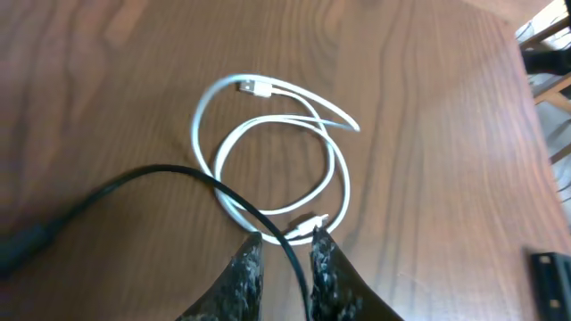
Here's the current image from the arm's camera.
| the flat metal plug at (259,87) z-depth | 25 cm |
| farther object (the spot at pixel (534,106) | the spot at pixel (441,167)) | the spot at pixel (534,106) |
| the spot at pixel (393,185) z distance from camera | 25 cm |
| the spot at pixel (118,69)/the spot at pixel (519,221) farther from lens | the spot at pixel (519,221) |
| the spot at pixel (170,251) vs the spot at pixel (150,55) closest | the spot at pixel (170,251) |
